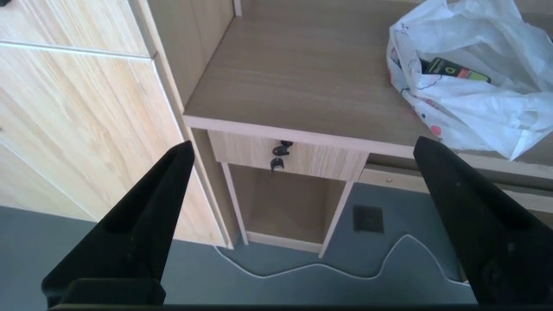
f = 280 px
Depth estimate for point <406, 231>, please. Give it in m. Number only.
1.076
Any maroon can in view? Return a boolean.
false
